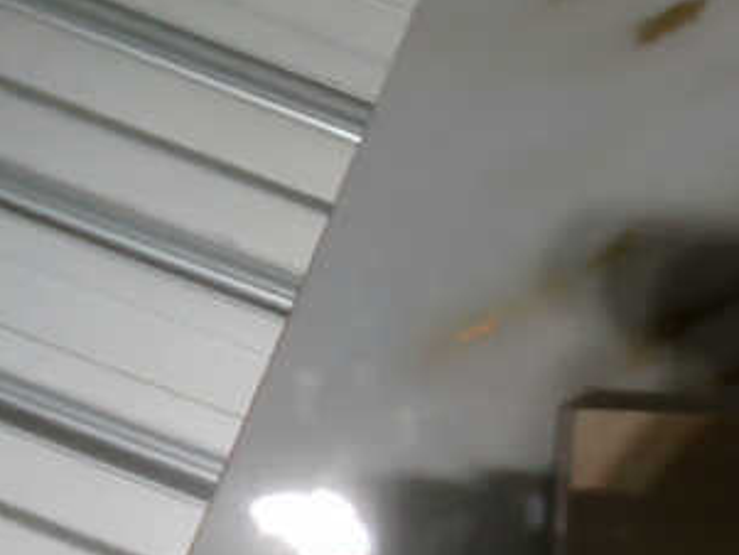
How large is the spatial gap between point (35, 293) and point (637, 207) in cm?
14.1

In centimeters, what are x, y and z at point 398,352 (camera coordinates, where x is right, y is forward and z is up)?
(0.7, 25.9, -1.7)

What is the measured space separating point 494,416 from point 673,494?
0.060 meters

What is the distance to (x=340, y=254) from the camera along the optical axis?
0.866 feet

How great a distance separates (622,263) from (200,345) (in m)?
0.100

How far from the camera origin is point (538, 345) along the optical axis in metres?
0.256

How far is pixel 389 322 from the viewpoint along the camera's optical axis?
0.855 ft

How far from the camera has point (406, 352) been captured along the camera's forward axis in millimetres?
259

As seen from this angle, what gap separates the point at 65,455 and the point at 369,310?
0.076 meters

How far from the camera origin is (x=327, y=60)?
10.68 inches

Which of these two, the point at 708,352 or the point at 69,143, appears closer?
the point at 708,352

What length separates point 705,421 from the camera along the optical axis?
0.203 metres

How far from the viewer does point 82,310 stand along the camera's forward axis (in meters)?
0.269

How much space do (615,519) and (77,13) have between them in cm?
17.4

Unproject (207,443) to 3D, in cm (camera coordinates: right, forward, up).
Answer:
(-3.7, 26.2, -3.8)

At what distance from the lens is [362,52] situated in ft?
0.888

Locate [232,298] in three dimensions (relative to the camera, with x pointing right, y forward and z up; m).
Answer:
(-0.032, 0.266, -0.005)

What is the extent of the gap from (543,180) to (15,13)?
13.2 centimetres

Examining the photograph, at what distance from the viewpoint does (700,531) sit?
20.1cm
